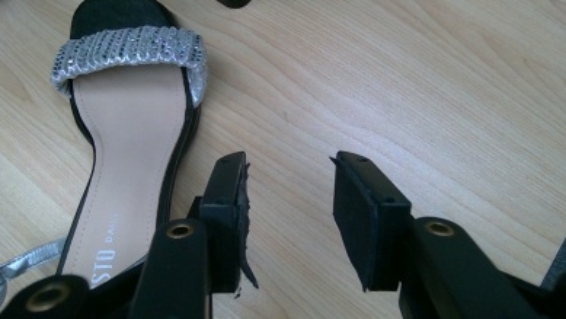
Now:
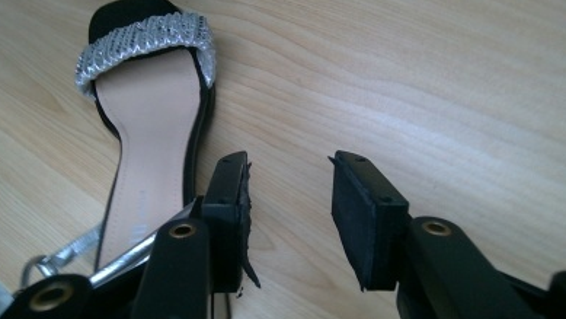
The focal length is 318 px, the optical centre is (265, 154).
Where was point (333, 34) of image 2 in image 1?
[325, 73]
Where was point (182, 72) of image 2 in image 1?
[170, 87]
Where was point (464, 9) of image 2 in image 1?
[447, 74]
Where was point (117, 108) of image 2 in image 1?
[94, 112]
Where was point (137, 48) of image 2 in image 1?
[126, 58]
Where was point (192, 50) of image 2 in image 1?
[184, 68]
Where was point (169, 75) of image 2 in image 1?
[155, 86]
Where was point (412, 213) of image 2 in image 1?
hidden
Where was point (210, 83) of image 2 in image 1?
[196, 103]
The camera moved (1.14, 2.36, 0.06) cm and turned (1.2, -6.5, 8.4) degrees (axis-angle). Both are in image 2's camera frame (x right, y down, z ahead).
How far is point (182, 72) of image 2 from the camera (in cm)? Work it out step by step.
Same point in image 1: (170, 87)
Lens distortion: small
Corrected for the turn = (170, 87) rotated by (-1.2, 6.5, -8.4) degrees = (200, 107)
Disparity in y = 107 − 72 = 35 px
Pixels from centre = 107 − 154 = -47 px
Depth = (focal length × move down − pixels from centre × move ahead) ÷ disparity = (318 × 2.36 − (-47) × 0.06) ÷ 35 = (750.48 − (-2.82)) ÷ 35 = 753.3 ÷ 35 = 21.5 cm
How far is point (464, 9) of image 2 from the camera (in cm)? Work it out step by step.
Same point in image 1: (447, 74)
Lens distortion: small
Corrected for the turn = (447, 74) rotated by (-1.2, 6.5, -8.4) degrees = (482, 45)
Disparity in y = 45 − 9 = 36 px
Pixels from centre = 45 − 154 = -109 px
Depth = (focal length × move down − pixels from centre × move ahead) ÷ disparity = (318 × 2.36 − (-109) × 0.06) ÷ 36 = (750.48 − (-6.54)) ÷ 36 = 757.02 ÷ 36 = 21.0 cm
